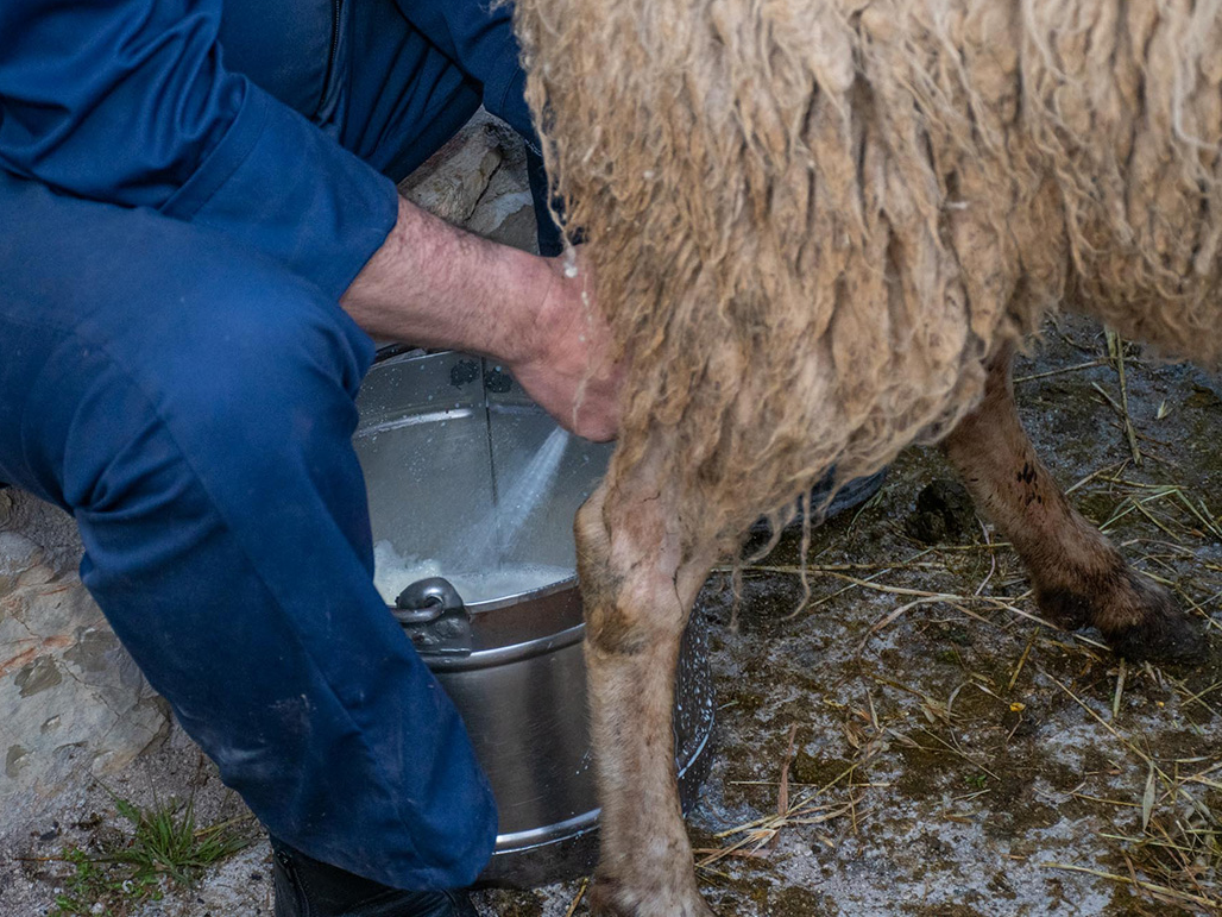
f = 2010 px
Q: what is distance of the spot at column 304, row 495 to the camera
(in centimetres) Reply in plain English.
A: The spot at column 304, row 495 sits about 104.9 cm away.
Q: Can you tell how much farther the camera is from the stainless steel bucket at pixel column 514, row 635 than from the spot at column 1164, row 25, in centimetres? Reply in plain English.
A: It's 23.7 cm deeper.
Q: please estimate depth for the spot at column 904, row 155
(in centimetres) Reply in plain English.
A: It's roughly 103.5 cm from the lens.
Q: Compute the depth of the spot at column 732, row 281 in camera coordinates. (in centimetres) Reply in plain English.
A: I'd estimate 107.2 cm.
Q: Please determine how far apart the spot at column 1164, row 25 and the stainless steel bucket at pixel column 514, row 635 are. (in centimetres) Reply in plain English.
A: roughly 51.8 cm
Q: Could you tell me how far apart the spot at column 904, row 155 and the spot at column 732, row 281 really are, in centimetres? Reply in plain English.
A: They're about 11.1 cm apart.
